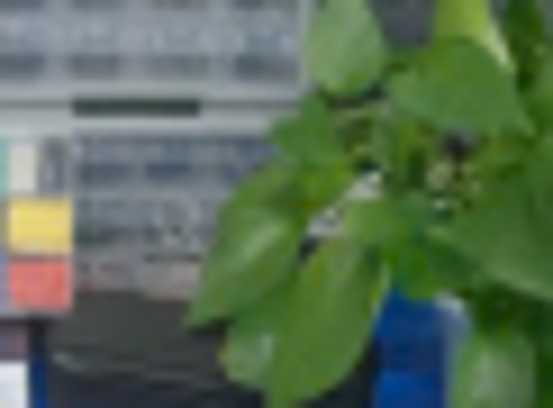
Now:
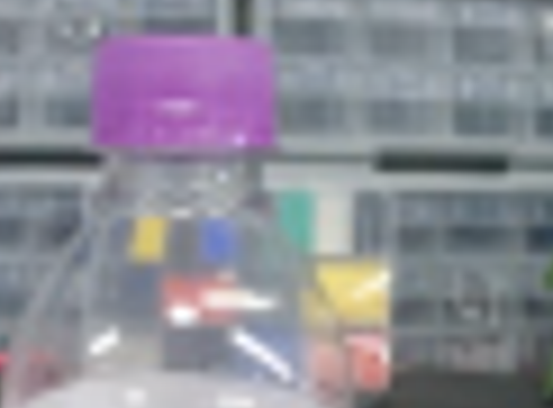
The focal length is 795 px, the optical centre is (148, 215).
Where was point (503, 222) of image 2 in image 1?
[196, 158]
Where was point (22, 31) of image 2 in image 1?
out of view
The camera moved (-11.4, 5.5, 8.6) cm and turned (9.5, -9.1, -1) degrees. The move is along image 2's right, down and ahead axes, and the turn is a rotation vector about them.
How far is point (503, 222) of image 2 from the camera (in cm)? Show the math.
Same point in image 1: (196, 158)
Lens distortion: too large to triangulate
Depth by eye: about 52.3 cm
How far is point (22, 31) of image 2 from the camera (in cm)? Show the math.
Same point in image 1: out of view, so can't triangulate
Depth by eye: about 52.9 cm
